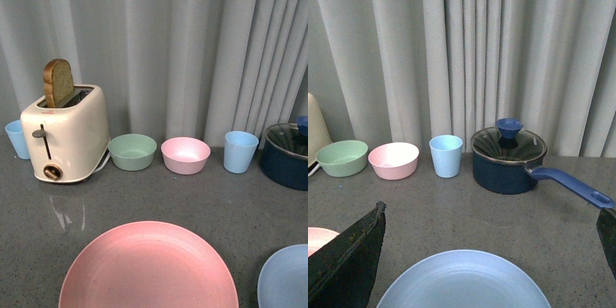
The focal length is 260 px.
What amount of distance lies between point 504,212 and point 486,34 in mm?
372

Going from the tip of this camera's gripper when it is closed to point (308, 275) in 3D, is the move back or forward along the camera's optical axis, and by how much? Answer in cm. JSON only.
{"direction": "back", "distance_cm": 3.5}

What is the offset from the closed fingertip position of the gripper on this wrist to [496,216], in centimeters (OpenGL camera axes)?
(5.5, -9.7, -38.8)

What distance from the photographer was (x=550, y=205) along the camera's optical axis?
51.7 centimetres

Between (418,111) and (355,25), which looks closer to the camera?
(355,25)

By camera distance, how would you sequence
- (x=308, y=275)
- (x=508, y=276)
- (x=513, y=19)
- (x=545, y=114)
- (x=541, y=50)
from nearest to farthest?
(x=308, y=275), (x=508, y=276), (x=513, y=19), (x=541, y=50), (x=545, y=114)

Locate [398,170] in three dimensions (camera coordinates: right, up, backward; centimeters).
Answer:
(-14.3, -3.7, -57.8)

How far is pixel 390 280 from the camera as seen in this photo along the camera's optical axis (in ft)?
1.232

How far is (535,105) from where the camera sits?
0.630m

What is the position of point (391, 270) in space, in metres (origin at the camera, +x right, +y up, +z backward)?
(-0.107, -0.178, -0.389)

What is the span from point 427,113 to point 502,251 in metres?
0.410

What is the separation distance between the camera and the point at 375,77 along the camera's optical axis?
651 millimetres

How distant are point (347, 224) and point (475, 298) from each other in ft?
0.896

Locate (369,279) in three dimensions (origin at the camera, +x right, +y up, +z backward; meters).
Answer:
(-0.032, -0.043, -0.087)

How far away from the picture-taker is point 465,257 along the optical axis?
37.9 centimetres

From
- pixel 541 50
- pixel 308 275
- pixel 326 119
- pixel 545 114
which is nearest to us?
pixel 308 275

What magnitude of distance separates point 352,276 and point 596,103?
68.0 centimetres

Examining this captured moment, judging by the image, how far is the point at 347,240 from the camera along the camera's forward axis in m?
0.078

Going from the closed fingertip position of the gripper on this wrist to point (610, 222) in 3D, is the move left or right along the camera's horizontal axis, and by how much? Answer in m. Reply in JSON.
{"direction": "right", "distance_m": 0.043}

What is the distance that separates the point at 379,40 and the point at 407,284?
49.2cm

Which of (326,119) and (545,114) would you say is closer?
(545,114)

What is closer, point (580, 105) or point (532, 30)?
point (532, 30)

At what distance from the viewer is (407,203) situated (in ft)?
1.721

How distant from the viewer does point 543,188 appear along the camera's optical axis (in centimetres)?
56.5

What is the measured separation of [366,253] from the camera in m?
0.084

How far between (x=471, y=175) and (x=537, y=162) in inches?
6.55

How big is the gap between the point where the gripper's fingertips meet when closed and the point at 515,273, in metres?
0.297
